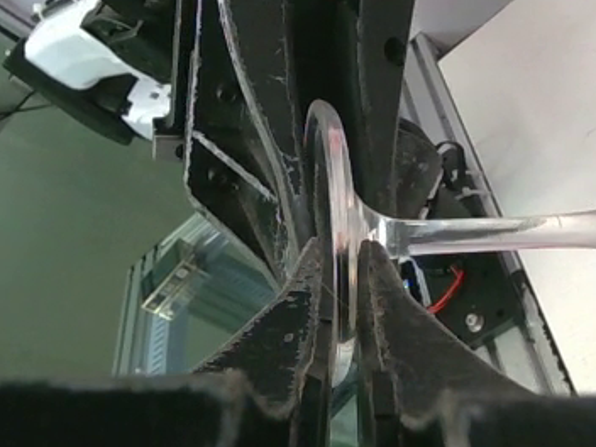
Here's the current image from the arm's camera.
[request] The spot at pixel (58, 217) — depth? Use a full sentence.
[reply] In this image, the depth of the spot at pixel (58, 217) is roughly 116.6 cm.
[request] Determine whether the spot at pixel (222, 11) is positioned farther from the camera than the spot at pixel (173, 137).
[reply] nope
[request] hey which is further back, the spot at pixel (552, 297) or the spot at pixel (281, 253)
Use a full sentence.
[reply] When the spot at pixel (552, 297) and the spot at pixel (281, 253) are compared by camera distance, the farther is the spot at pixel (552, 297).
